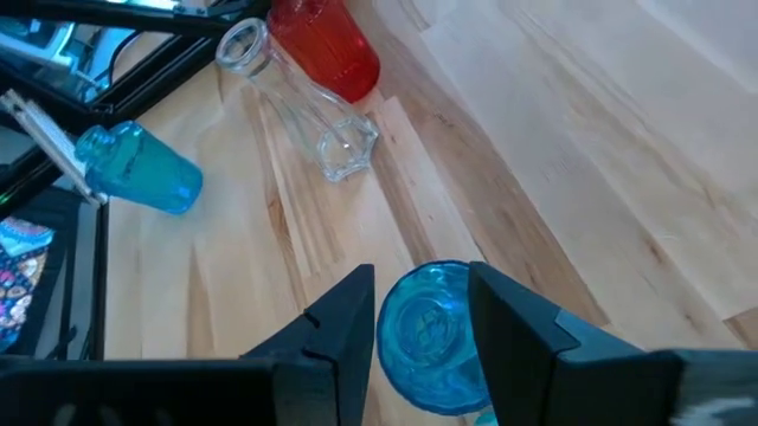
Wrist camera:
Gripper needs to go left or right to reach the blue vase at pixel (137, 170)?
Left for the blue vase at pixel (137, 170).
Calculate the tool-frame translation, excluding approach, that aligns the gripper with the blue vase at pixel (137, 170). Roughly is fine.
Move 23 cm left and 3 cm down.
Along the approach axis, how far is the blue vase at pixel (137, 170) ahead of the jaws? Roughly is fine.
That'd be 24 cm.
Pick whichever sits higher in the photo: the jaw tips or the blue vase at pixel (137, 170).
In the photo, the blue vase at pixel (137, 170) appears higher than the jaw tips.
